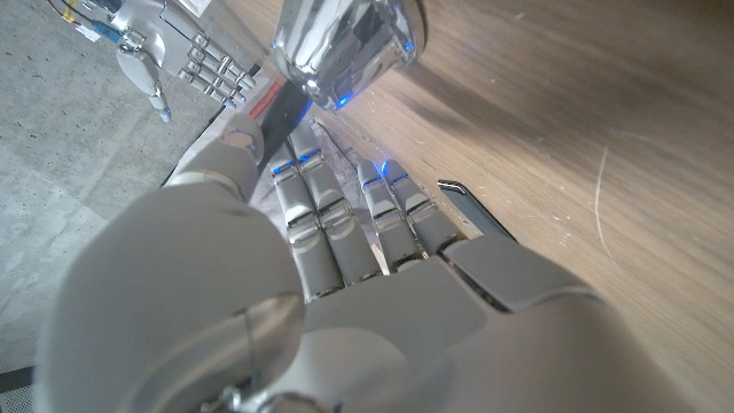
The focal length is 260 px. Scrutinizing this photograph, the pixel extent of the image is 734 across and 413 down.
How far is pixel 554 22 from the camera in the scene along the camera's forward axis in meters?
0.073

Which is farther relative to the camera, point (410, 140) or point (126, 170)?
point (126, 170)

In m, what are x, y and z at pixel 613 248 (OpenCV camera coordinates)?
(0.140, 0.018, 0.143)

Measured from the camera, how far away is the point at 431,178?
0.328 m

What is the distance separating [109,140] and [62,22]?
0.299 m

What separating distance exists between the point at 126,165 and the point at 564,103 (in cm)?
119.7

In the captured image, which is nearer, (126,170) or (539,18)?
(539,18)

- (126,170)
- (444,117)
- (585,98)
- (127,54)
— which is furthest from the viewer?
(126,170)

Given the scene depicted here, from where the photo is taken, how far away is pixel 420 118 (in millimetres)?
203

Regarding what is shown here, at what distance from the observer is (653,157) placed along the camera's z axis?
83 millimetres

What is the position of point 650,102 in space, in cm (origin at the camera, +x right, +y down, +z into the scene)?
(8.0, -2.8, 7.1)

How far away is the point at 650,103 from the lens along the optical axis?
7.1 cm

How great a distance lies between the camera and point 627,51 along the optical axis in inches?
2.58

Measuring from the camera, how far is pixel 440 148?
0.221 metres

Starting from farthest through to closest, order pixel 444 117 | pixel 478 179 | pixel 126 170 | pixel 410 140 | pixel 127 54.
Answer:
pixel 126 170
pixel 127 54
pixel 410 140
pixel 478 179
pixel 444 117

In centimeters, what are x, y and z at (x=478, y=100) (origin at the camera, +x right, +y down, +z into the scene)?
(5.8, -5.1, 12.7)

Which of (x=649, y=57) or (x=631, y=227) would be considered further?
(x=631, y=227)

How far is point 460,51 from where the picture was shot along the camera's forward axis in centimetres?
11.0

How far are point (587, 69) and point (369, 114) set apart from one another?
24.8cm

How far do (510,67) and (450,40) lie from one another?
0.092 ft

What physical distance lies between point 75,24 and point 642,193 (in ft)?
1.855

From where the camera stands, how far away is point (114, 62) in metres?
0.720
